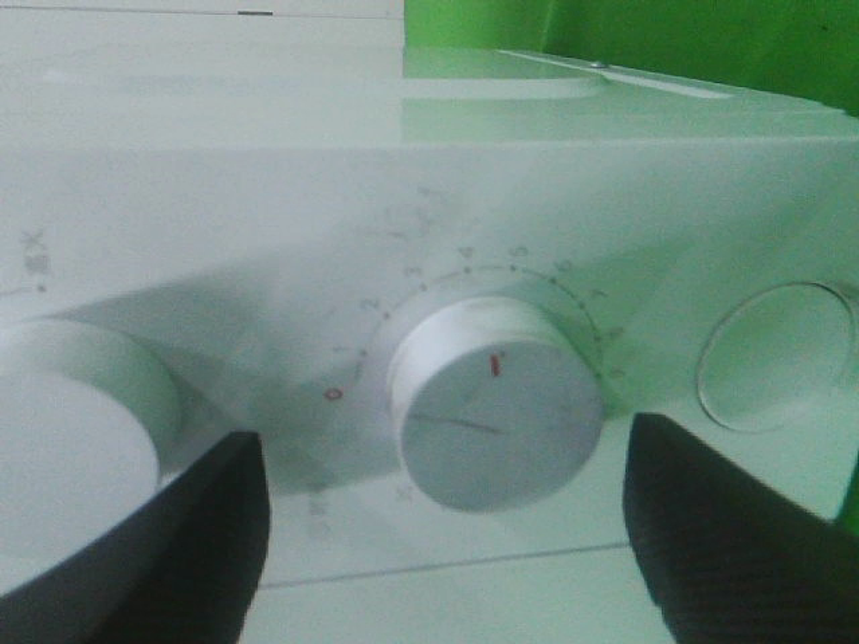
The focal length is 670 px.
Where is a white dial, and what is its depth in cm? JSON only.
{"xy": [495, 404], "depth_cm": 11.0}
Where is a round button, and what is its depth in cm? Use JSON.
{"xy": [777, 354], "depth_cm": 13.0}
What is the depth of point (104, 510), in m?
0.110
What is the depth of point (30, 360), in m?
0.100
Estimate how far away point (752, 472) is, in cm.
14.3
